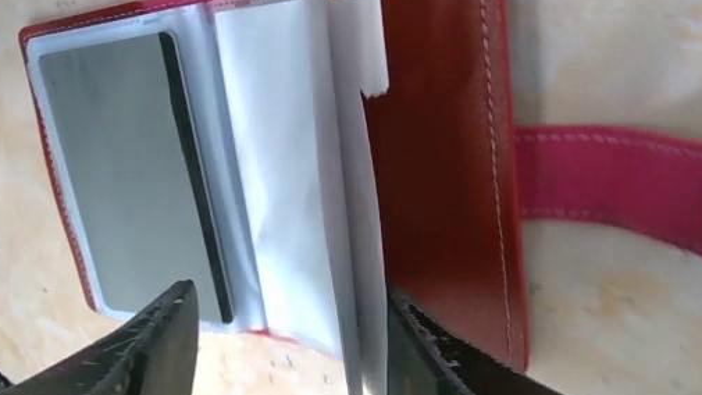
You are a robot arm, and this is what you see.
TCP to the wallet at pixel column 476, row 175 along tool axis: 1 cm.
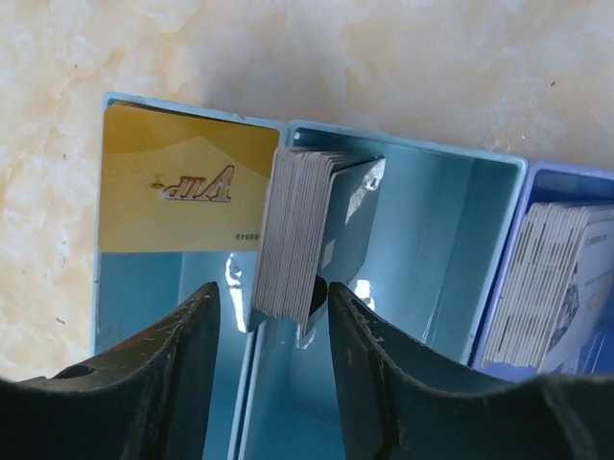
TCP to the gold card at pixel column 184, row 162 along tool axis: 4 cm.
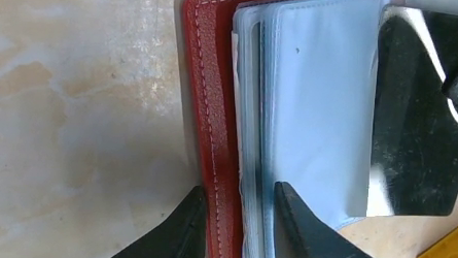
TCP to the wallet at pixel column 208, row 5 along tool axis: 3 cm.
